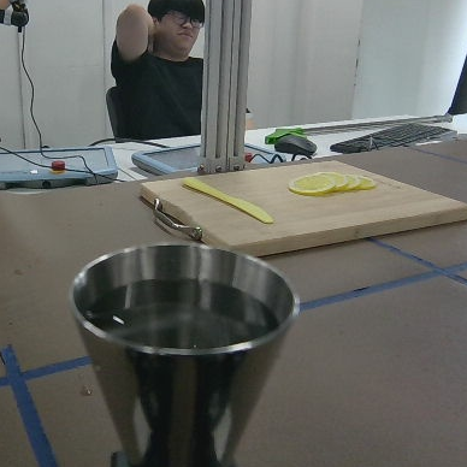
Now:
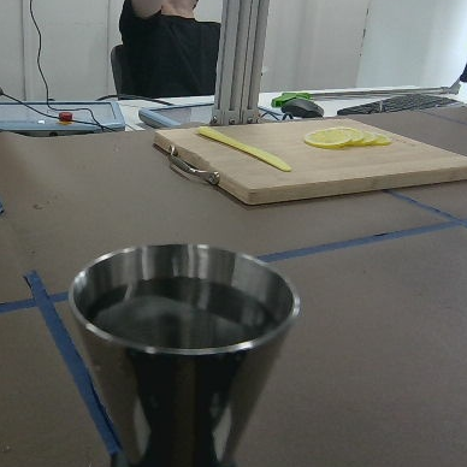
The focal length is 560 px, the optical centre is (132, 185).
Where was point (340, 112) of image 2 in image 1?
[333, 148]
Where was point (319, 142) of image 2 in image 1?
[303, 189]
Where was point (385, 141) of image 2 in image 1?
[370, 185]
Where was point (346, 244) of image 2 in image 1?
[325, 302]
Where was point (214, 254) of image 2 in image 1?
moved
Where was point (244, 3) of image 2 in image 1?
[224, 54]
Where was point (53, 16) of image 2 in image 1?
[50, 60]
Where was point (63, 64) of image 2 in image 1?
[61, 106]
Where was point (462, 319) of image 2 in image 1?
[439, 382]
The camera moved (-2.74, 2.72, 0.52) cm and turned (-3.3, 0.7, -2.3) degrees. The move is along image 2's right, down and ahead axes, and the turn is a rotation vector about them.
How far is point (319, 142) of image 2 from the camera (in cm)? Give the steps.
Match in image 1: (303, 189)
Lens distortion: small
Corrected for the turn = (303, 189) rotated by (3.3, -0.7, 2.3) degrees = (296, 163)
Parallax in x = 296 - 319 = -23 px
Pixels from centre = 296 - 132 = 164 px
Depth = (focal length · move right - pixels from centre · move ahead) / parallax = (560 · (-2.74) - 164 · 0.52) / (-23) = (-1534.4 - 85.28) / (-23) = -1619.68 / (-23) = 70.4 cm
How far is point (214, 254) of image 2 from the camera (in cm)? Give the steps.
Match in image 1: it moved, so can't triangulate
Depth ≈ 20.0 cm
